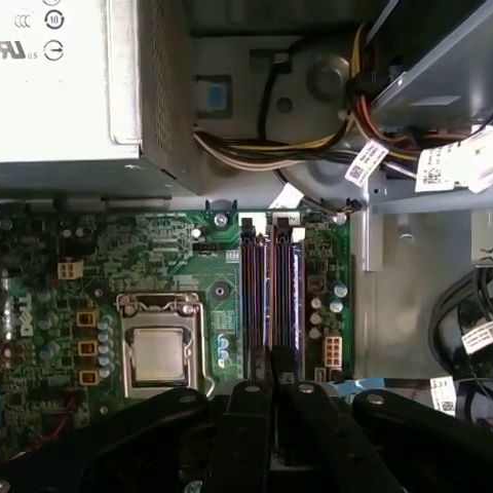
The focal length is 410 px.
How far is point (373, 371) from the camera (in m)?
0.270
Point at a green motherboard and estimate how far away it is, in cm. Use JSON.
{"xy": [58, 288], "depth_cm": 25.1}
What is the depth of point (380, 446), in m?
0.105
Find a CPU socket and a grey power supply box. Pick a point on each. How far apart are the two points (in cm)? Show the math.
CPU socket: at (162, 324), depth ≈ 24.8 cm
Grey power supply box: at (39, 95), depth ≈ 10.3 cm
Offset in the image plane ≈ 8.5 cm
Depth offset = 24.8 - 10.3 = 14.5 cm
Total distance = √(offset in the image plane² + depth offset²) = √(8.5² + 14.5²) = 16.8 cm
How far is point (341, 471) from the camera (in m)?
0.075
